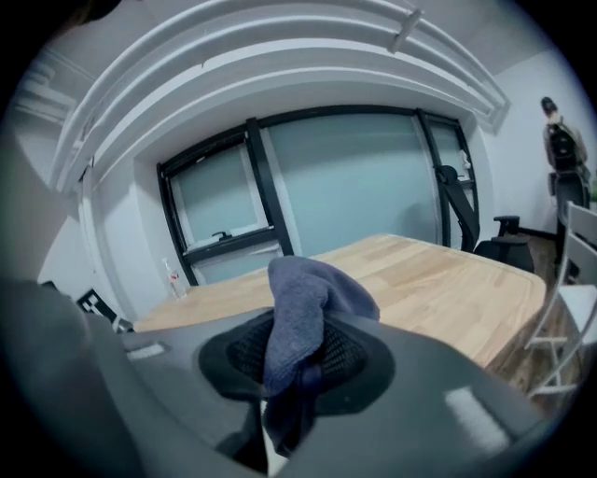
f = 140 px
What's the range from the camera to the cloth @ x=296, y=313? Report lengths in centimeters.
7.9 centimeters
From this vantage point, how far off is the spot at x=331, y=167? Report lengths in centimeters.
106.3 centimeters
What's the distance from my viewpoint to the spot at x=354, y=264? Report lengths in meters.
0.523 meters
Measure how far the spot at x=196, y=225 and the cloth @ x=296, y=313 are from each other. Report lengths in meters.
1.343 meters
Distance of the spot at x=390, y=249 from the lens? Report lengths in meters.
0.546 meters
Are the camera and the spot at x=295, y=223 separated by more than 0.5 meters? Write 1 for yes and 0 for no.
1
